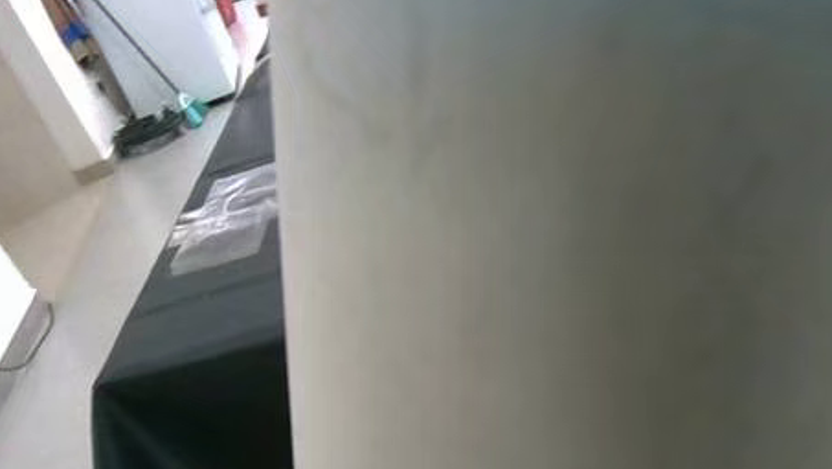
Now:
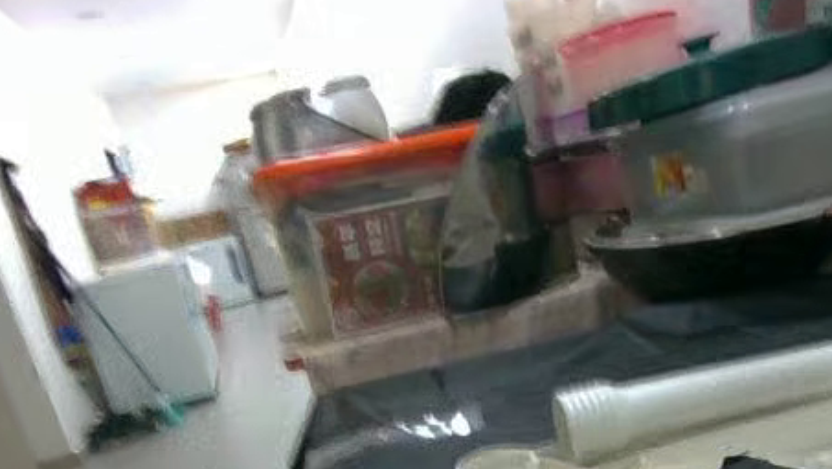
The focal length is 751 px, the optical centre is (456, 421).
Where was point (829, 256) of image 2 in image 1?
out of view
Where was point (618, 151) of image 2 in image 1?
out of view
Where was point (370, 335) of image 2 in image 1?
out of view
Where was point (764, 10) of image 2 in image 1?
out of view
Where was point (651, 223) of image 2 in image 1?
out of view
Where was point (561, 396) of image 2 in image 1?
out of view
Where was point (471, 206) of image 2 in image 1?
out of view
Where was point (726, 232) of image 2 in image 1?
out of view
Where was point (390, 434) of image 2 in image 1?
hidden
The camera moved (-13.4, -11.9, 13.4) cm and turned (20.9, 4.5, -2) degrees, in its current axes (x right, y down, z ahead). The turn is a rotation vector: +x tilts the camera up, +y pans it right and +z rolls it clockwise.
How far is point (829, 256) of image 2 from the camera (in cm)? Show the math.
In image 1: out of view, so can't triangulate
Depth by eye ~ 99.3 cm
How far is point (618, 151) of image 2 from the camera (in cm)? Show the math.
In image 1: out of view, so can't triangulate
Depth by eye ~ 111.8 cm
